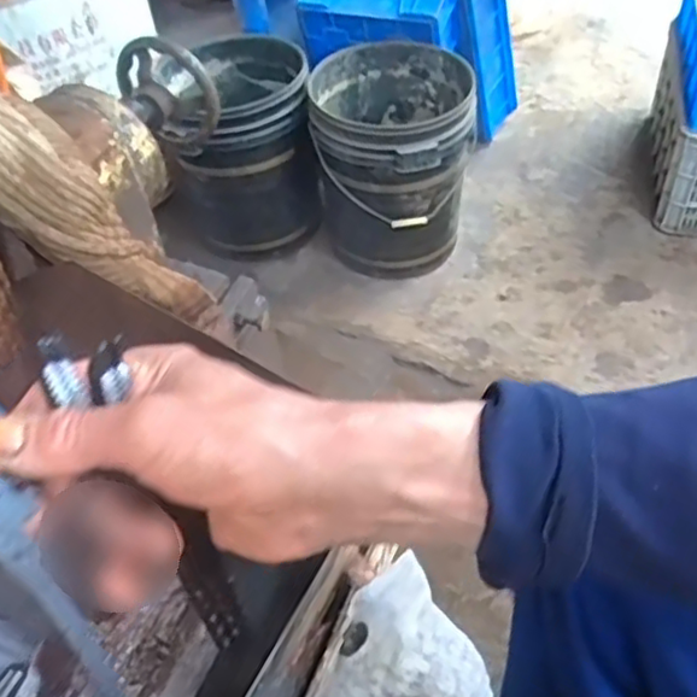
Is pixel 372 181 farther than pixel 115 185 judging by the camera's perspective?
Yes

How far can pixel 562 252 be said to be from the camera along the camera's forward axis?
1.854 metres

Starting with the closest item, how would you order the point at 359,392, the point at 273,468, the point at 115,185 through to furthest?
1. the point at 273,468
2. the point at 115,185
3. the point at 359,392

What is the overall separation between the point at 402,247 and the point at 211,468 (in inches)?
63.49

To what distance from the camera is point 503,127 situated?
2.189 metres

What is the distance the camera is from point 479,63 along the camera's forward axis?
2003 millimetres

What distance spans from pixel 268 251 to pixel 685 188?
1.029 meters

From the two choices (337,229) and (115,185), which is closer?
(115,185)

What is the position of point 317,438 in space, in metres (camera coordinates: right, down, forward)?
(-0.011, 0.031, 0.255)

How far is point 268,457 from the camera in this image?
0.251 metres

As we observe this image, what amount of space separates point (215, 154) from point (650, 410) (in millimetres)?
1507

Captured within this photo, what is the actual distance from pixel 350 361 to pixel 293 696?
1.212 m

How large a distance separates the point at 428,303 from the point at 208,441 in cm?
153.7

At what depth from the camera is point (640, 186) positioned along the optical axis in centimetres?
205.8

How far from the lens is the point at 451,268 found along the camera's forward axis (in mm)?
1870

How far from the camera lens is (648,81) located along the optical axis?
2374 millimetres

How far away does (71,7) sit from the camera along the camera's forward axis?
1587 millimetres

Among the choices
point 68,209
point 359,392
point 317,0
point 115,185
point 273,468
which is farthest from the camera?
point 317,0

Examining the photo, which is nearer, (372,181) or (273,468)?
(273,468)

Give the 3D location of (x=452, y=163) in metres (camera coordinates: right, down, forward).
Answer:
(0.229, -0.407, 1.626)

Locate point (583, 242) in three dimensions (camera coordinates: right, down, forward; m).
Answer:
(0.591, -0.266, 1.864)

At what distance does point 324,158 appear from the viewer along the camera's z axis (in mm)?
1633

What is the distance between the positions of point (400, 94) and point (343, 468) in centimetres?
171.1
